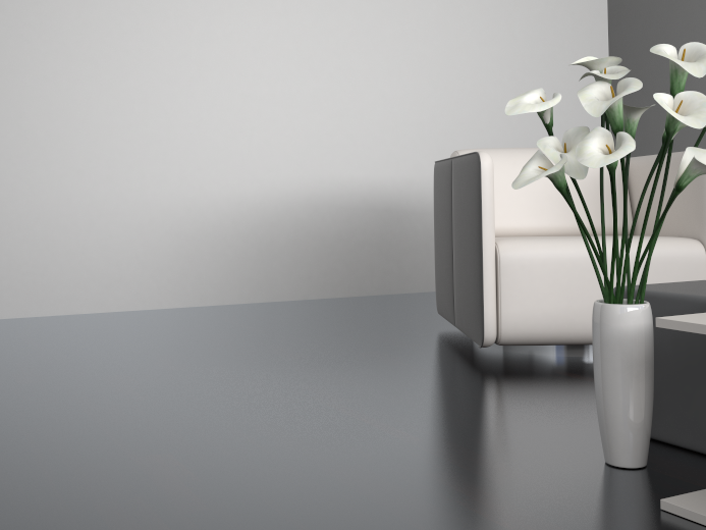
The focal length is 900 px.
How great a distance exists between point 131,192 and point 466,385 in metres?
2.19

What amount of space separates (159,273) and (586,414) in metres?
2.50

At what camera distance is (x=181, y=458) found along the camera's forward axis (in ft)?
6.04

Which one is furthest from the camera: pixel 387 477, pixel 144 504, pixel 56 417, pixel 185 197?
pixel 185 197

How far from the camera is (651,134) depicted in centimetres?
707

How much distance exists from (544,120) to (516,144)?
11.6 feet

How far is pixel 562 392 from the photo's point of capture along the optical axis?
246 centimetres

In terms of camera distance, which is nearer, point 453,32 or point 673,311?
point 673,311

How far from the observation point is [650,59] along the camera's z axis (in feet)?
23.0

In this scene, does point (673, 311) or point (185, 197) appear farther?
point (185, 197)

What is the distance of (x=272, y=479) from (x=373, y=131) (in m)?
3.22

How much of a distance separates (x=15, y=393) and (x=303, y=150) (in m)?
2.41

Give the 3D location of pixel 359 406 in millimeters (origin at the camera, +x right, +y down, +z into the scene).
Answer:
(13, 348, 2296)

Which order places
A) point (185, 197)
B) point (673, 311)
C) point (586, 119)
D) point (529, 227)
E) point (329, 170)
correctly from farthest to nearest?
point (586, 119) > point (329, 170) > point (185, 197) > point (529, 227) > point (673, 311)

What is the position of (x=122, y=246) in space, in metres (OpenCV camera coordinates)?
(-1.07, -0.09, 4.13)

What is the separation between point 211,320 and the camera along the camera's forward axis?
12.6 ft

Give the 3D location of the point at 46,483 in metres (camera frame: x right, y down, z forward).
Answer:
(-0.57, 0.40, 1.67)

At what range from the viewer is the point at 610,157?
4.92ft

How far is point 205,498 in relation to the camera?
1.60 metres

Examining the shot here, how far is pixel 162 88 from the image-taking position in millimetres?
4169

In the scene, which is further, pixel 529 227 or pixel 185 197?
pixel 185 197

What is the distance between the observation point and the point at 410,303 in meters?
4.45

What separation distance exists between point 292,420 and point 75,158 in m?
2.32
